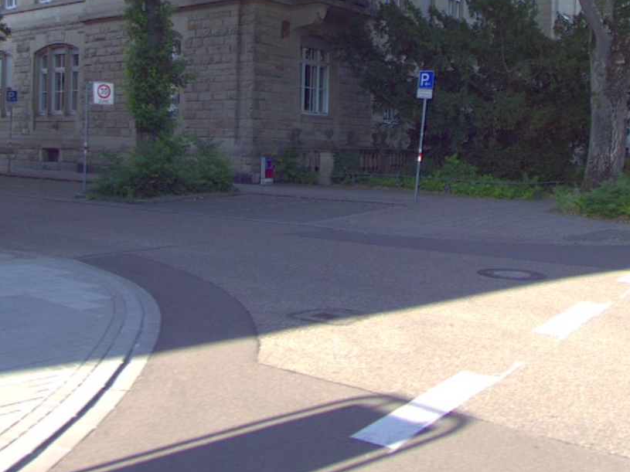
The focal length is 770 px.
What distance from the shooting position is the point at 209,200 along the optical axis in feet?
62.2

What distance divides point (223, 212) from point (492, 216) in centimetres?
569

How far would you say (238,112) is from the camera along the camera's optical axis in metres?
24.8

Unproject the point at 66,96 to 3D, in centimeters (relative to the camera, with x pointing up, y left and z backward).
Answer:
(559, 1047, -3124)

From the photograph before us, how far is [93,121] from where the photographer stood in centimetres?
2908

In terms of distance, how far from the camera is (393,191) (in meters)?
21.4

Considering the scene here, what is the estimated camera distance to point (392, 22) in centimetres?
2359

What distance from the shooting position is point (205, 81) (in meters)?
25.4

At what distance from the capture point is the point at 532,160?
23.7 metres

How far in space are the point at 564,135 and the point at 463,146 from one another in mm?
3503

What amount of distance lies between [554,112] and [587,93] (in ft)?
3.28

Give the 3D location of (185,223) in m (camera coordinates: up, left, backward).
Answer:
(0.21, 2.36, -13.88)

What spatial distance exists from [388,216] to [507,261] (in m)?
5.94

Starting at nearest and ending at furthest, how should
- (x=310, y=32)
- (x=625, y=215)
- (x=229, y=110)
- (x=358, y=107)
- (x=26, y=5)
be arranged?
(x=625, y=215)
(x=229, y=110)
(x=310, y=32)
(x=358, y=107)
(x=26, y=5)

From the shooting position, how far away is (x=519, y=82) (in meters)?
22.8

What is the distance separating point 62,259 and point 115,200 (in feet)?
31.6

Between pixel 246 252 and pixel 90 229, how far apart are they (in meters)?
3.63

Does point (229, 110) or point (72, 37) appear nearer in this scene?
point (229, 110)

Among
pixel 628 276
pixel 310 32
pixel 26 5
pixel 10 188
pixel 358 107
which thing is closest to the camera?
pixel 628 276

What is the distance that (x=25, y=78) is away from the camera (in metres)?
32.6

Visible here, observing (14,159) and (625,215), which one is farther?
(14,159)

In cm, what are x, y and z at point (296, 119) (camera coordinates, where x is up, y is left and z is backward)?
(389, 65, -2633)

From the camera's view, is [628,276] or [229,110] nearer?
[628,276]
